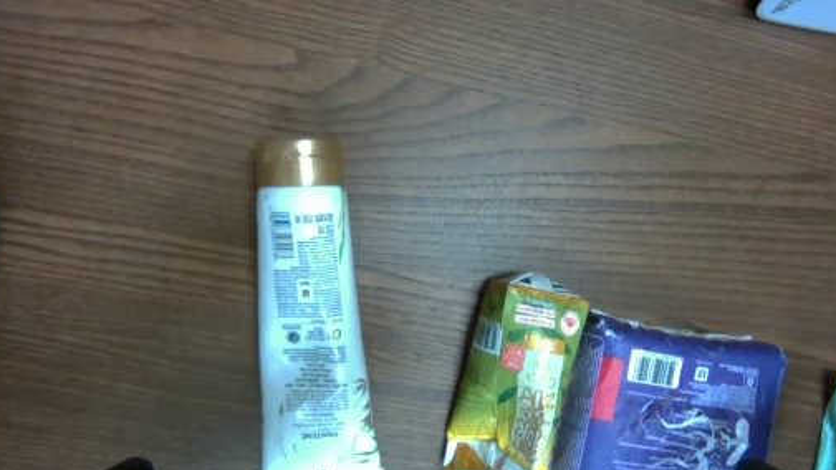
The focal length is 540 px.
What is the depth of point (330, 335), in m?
0.308
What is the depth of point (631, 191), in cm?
36.1
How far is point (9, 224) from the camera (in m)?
0.309
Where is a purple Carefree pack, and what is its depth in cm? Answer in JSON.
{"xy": [674, 389], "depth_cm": 31.6}
